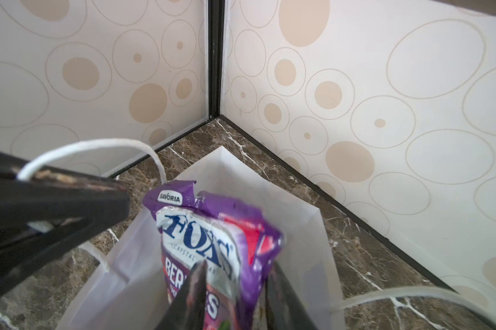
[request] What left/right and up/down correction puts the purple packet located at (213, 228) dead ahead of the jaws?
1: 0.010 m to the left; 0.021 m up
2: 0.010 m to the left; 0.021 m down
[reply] 1
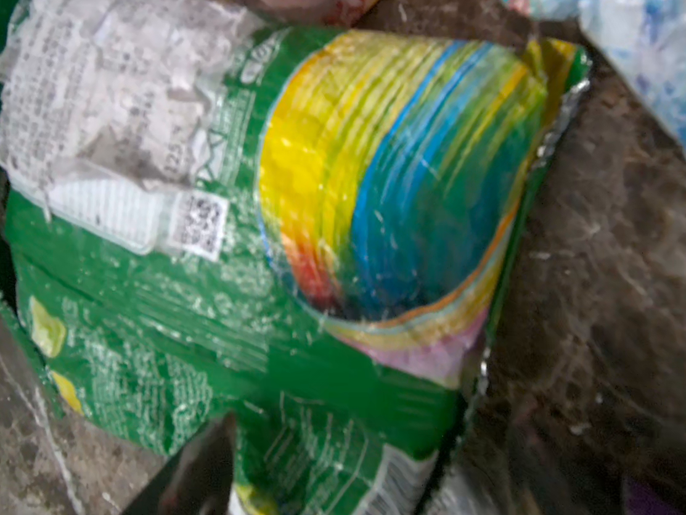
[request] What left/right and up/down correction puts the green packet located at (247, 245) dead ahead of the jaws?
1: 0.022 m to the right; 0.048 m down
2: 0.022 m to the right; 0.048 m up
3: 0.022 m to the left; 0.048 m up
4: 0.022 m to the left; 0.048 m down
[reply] 3
